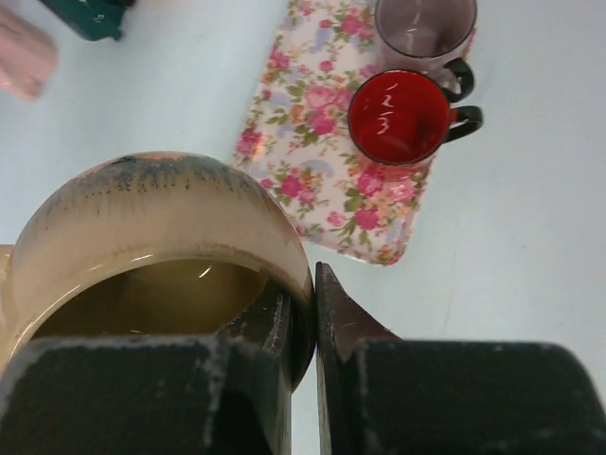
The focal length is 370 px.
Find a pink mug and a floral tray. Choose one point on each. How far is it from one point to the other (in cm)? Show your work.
Pink mug: pixel (28, 52), depth ~ 46.2 cm
Floral tray: pixel (295, 147), depth ~ 42.6 cm
Difference in the image plane ~ 36.2 cm
Depth difference = 46.2 - 42.6 = 3.6 cm
Distance = sqrt(difference in the image plane**2 + depth difference**2) = sqrt(36.2**2 + 3.6**2) = 36.4 cm
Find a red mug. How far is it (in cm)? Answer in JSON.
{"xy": [401, 118], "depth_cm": 38.5}
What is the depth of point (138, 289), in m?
0.156
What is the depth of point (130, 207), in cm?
9.8
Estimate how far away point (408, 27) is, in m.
0.398
